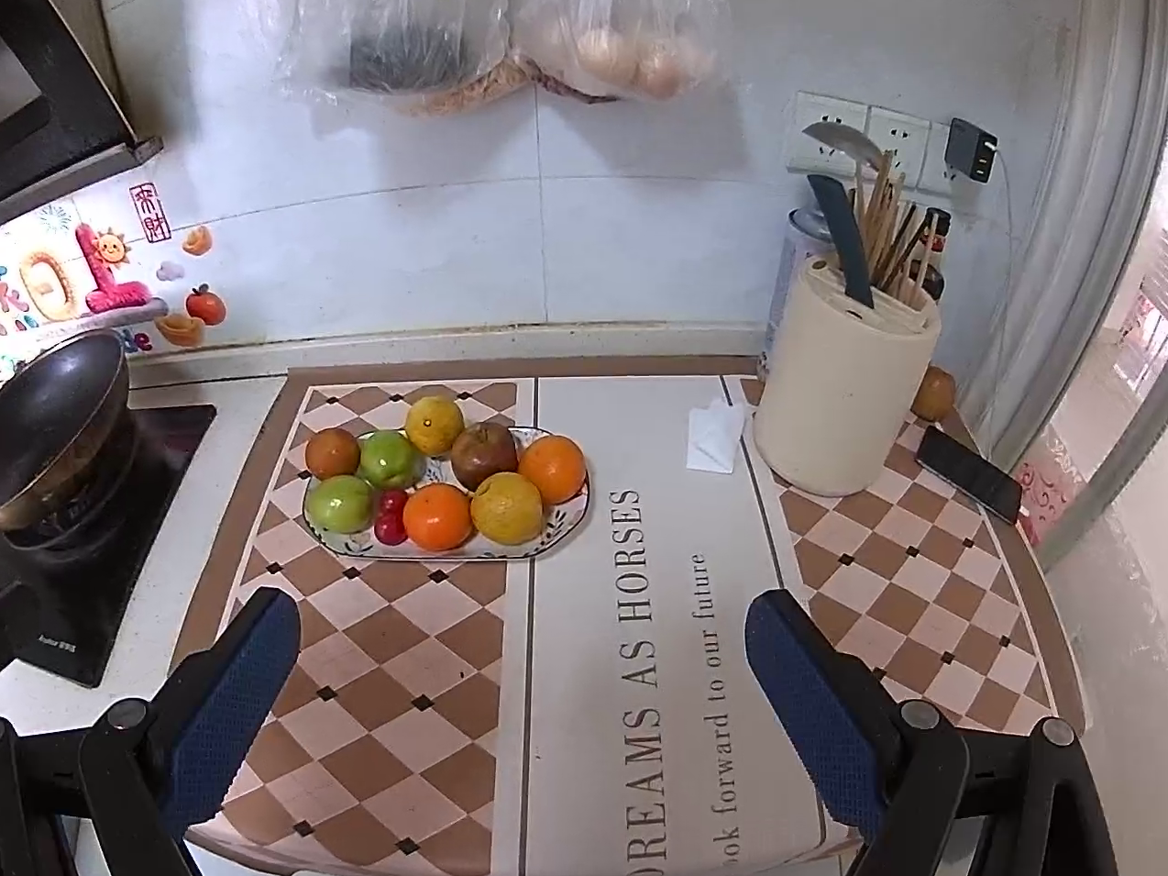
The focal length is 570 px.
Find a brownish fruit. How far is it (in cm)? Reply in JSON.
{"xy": [486, 450], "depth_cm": 51.4}
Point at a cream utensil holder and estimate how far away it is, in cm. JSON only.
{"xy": [847, 368], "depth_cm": 42.2}
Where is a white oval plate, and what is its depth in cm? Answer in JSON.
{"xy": [562, 521], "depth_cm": 50.9}
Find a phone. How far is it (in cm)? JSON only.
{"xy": [949, 459], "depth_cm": 52.6}
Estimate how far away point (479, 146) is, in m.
0.51
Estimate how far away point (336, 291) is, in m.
0.64
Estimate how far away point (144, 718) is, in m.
0.07
